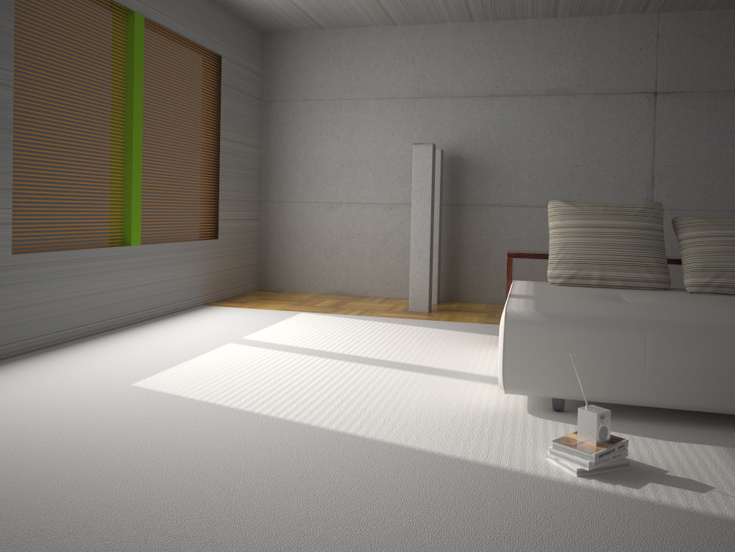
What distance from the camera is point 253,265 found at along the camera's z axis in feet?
25.4

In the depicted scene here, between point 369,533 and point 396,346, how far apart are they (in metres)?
2.78

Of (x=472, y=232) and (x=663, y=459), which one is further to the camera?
(x=472, y=232)

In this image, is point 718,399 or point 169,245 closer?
point 718,399

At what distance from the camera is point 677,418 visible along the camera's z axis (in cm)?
328

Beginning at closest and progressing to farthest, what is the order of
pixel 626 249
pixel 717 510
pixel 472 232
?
pixel 717 510
pixel 626 249
pixel 472 232

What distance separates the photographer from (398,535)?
2.06m

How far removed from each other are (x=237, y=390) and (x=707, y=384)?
2376 mm

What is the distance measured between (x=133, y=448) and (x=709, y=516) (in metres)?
2.17

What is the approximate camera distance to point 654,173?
22.0 feet

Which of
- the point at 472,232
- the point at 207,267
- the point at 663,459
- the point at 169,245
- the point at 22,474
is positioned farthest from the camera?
the point at 472,232

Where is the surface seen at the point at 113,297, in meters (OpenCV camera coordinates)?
(-2.03, 0.17, 5.18)

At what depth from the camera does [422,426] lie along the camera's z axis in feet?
10.1

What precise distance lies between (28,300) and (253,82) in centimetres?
407

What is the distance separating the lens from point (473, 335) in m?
5.33

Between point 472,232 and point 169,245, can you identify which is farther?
point 472,232

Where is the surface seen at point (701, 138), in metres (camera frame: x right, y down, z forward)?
(3.45, -1.41, 6.56)

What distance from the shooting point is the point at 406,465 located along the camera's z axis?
261cm

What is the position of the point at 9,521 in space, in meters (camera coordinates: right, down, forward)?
(-1.12, 0.77, 2.09)

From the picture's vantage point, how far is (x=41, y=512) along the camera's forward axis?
84.9 inches

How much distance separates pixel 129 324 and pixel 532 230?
13.9 ft

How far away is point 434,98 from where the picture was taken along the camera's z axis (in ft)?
23.6

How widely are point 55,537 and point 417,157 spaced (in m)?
4.98
